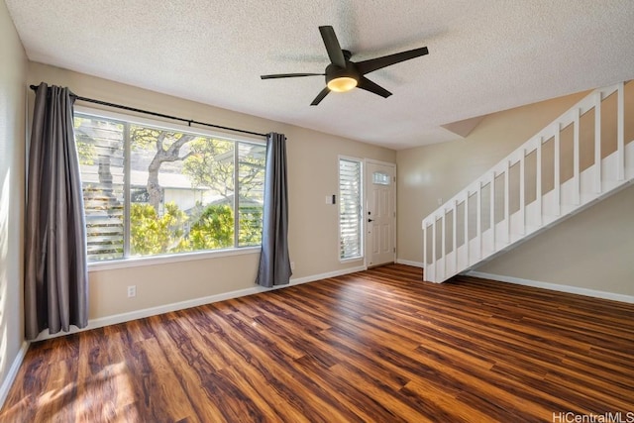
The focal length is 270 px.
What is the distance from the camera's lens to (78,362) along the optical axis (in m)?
2.10

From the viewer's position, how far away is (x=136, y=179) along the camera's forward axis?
9.67 feet

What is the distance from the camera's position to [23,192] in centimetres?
226

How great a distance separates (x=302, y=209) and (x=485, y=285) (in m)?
3.11

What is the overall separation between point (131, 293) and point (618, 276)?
19.3 ft

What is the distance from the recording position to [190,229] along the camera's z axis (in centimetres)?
335

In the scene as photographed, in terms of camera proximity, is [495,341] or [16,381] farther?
[495,341]

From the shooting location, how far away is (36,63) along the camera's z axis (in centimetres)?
244

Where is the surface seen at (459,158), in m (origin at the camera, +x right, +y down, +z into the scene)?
(2.65, -0.98, 5.00)

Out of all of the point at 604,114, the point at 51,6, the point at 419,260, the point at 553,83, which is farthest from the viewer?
the point at 419,260

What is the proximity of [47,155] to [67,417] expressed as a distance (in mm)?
2108

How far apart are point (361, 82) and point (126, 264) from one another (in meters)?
2.95

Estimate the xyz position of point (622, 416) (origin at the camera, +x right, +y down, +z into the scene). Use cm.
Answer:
(172, 116, 151)

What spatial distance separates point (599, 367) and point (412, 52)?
267cm

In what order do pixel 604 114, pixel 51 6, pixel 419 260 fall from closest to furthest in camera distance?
1. pixel 51 6
2. pixel 604 114
3. pixel 419 260

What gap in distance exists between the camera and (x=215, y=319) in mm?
2922

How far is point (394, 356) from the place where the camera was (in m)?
2.18

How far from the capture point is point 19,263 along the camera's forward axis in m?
2.16

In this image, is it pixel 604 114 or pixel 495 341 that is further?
pixel 604 114

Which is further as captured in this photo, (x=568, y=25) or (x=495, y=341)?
(x=495, y=341)

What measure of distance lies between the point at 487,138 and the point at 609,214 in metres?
1.94

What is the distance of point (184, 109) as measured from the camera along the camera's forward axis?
10.6 ft

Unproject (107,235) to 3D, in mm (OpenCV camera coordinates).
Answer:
(-2173, 247, 2781)
